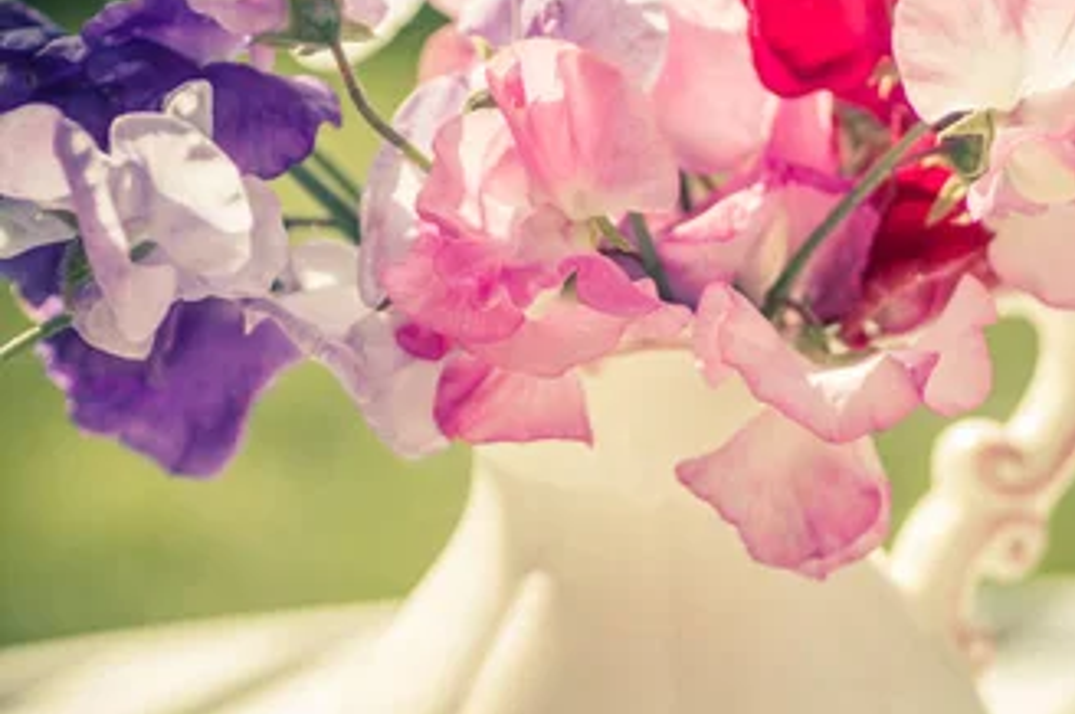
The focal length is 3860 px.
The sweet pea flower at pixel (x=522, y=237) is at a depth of 54.2 centimetres.
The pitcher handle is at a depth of 68.0 centimetres.
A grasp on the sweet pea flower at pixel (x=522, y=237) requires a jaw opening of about 4.7 centimetres.
